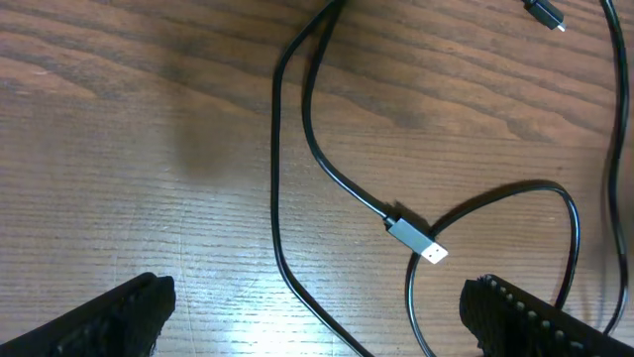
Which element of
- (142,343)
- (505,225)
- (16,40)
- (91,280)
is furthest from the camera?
(505,225)

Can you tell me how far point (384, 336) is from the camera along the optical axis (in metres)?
0.214

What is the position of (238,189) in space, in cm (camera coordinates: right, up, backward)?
(-4.6, -0.6, -18.0)

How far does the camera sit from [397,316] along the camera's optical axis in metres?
0.213

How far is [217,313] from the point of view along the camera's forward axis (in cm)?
18.8

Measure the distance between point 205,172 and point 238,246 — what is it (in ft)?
0.152

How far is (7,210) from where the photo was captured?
160mm

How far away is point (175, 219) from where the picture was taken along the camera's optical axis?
17.6 cm

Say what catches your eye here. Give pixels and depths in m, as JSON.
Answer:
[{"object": "silver USB plug", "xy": [416, 239], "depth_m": 0.202}]

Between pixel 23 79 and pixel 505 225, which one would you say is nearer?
pixel 23 79

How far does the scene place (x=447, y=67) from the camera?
19.4 centimetres

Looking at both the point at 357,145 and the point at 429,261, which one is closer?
the point at 357,145

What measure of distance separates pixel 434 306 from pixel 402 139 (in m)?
0.117

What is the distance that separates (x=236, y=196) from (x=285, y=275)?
0.055m

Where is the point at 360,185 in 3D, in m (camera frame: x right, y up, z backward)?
(0.024, -0.004, -0.194)

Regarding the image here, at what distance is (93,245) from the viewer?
170 mm

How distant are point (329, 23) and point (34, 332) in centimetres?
17.3

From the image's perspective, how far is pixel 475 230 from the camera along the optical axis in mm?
215
